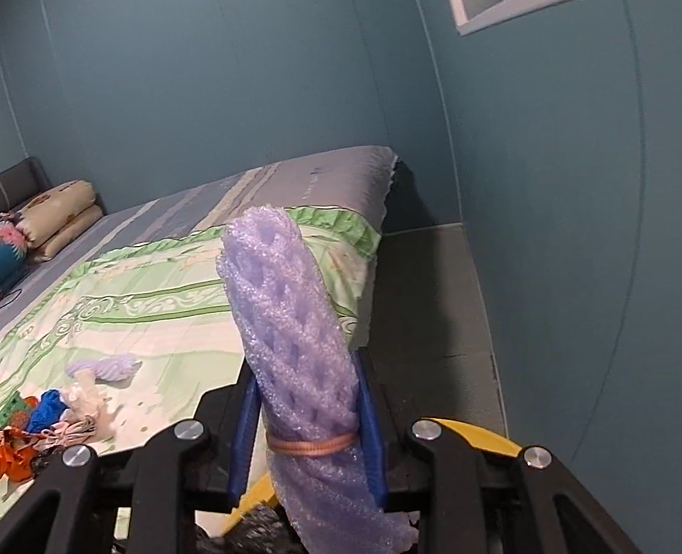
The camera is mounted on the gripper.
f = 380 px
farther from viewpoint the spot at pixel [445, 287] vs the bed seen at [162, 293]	the spot at pixel [445, 287]
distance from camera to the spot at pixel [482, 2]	0.617 meters
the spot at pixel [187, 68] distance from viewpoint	1.553 meters
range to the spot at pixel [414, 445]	0.078 meters
